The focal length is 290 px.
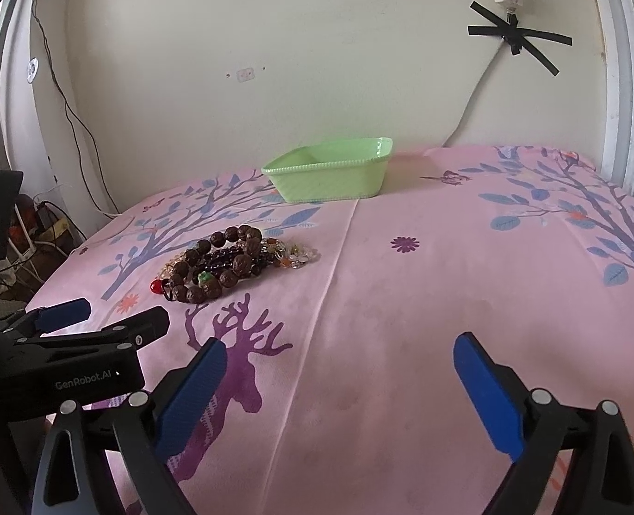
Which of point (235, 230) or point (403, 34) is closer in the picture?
point (235, 230)

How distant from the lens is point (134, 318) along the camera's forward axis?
130 millimetres

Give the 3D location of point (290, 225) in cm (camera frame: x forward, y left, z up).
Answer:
(32.5, 3.0, 3.7)

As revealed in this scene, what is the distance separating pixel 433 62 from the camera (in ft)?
1.231

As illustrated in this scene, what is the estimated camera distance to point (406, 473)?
0.098 metres

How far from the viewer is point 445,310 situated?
0.173m

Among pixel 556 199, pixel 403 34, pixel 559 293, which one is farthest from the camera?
pixel 403 34

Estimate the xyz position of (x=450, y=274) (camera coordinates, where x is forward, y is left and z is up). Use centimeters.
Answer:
(20.1, -10.2, -1.3)

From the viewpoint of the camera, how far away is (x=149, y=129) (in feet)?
1.801

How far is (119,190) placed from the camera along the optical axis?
0.659 m

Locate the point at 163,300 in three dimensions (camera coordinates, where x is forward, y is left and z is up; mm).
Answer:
(252, 154, -42)

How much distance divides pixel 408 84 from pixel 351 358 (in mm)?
462

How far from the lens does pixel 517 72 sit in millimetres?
334

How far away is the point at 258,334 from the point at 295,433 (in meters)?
0.080

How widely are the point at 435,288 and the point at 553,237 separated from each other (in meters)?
0.148

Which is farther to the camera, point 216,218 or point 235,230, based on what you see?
point 216,218

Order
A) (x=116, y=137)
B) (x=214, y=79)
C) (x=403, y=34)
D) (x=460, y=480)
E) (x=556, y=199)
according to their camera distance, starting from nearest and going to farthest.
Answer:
(x=460, y=480), (x=556, y=199), (x=403, y=34), (x=214, y=79), (x=116, y=137)

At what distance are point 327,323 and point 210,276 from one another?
12.0 centimetres

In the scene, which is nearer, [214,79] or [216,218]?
[216,218]

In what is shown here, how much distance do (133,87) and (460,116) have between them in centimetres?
72.1

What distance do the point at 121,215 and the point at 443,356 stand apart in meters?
0.744

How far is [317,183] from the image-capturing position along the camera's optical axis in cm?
34.8

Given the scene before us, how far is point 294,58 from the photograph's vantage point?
1.388 feet
